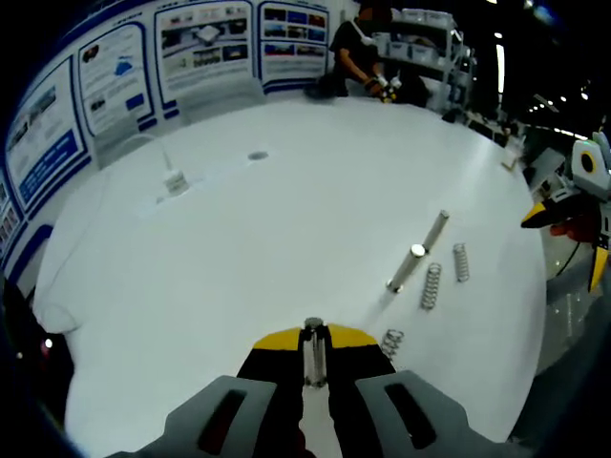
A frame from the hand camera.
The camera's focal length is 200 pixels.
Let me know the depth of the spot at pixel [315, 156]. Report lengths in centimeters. Roughly 37.9 centimeters.
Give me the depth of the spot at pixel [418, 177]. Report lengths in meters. That's 0.338 meters.
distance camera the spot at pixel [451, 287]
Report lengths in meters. That's 0.178 meters.
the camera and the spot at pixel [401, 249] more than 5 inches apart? yes
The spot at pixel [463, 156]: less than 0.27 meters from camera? no
